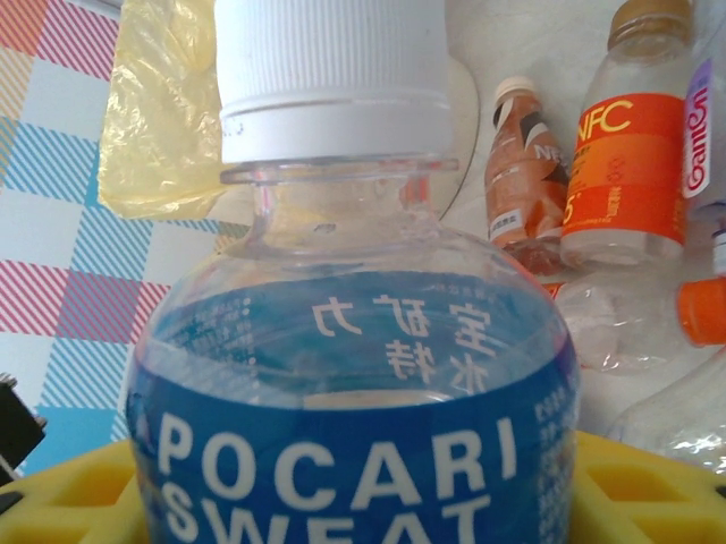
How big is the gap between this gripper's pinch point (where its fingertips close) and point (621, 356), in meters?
0.195

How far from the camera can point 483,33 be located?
1.453ft

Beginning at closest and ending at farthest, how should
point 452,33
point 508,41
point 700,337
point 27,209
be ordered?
point 700,337 < point 508,41 < point 452,33 < point 27,209

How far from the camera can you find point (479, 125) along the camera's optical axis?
1.385ft

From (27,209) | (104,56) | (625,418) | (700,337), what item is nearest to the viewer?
(700,337)

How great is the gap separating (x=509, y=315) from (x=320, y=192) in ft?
0.114

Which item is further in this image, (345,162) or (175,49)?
(175,49)

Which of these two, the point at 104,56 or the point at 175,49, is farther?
the point at 104,56

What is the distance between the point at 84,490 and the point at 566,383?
0.239ft

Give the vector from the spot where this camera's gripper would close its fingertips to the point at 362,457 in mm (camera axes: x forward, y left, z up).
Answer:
(-46, 1, 16)

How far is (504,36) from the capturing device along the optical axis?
0.414m

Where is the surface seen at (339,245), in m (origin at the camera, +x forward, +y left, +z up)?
(0.070, 0.003, 0.004)

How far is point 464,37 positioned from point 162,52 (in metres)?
0.325

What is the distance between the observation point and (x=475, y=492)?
1.92 inches

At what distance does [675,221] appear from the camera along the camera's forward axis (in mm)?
216

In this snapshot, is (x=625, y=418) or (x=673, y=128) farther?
(x=625, y=418)

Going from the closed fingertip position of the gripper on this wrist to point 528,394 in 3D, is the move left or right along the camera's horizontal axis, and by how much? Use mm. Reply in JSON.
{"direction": "right", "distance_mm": 19}

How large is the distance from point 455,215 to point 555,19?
0.180 m

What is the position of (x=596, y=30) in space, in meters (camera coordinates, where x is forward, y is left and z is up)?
(0.325, -0.175, 0.179)

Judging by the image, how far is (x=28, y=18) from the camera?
56.3 cm

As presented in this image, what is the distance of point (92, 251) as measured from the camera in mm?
584

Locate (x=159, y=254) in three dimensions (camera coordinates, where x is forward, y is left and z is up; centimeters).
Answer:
(62.3, 27.8, 2.7)

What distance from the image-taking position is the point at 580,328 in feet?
0.769

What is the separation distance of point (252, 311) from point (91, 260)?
622 mm

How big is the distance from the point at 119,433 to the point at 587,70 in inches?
26.06

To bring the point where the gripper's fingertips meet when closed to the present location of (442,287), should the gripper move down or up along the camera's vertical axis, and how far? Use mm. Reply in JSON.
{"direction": "up", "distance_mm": 33}

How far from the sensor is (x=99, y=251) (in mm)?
588
